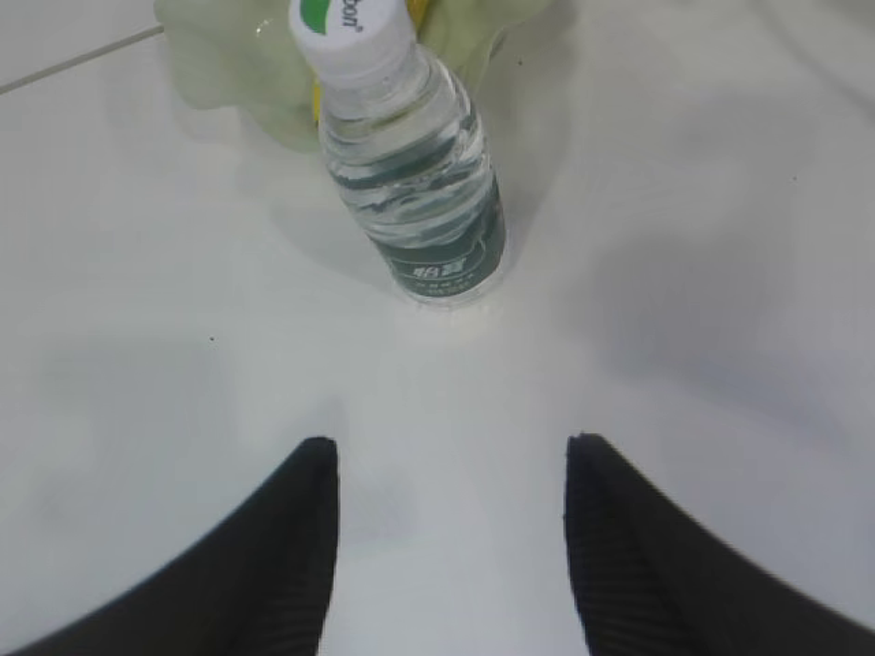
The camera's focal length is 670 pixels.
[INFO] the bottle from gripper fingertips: 13 centimetres
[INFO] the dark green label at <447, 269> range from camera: 28 centimetres
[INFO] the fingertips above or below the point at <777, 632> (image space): above
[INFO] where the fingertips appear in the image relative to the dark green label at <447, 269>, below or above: below
